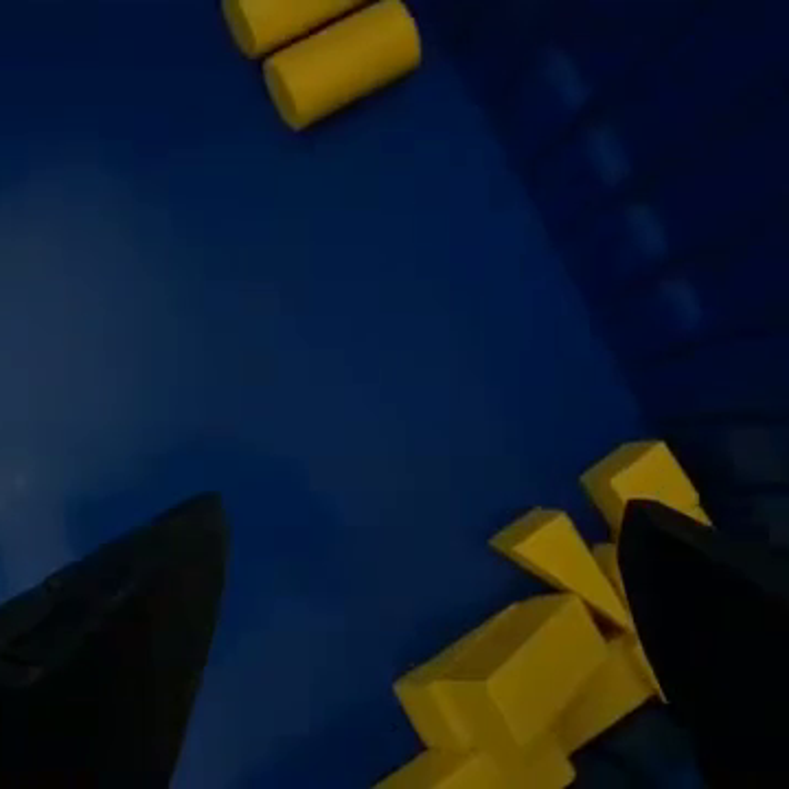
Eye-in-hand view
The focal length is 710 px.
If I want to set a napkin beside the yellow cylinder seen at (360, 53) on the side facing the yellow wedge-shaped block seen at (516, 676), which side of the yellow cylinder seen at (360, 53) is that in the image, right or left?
right
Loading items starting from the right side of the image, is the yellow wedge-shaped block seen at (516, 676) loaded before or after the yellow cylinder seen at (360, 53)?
before
